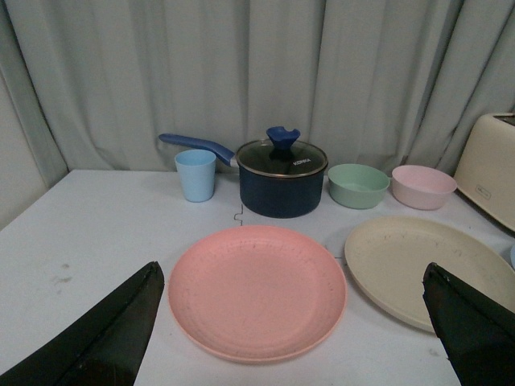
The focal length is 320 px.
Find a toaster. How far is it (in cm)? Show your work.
Location: (485, 172)
Edges: (484, 115), (484, 211)
Apparent size = 211 - 115 = 96 px
True size ~ 18.4 cm
Depth = focal length * true size / apparent size = 320 * 18.4 / 96 = 61.3 cm
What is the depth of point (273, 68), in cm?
58.1
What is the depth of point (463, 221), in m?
0.586
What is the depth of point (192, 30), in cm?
54.8
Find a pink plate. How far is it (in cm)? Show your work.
Location: (258, 291)
Edges: (168, 294), (346, 294)
Apparent size = 346 - 168 = 178 px
True size ~ 21.7 cm
Depth = focal length * true size / apparent size = 320 * 21.7 / 178 = 39.0 cm
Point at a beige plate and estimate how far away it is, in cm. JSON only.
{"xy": [390, 251], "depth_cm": 49.9}
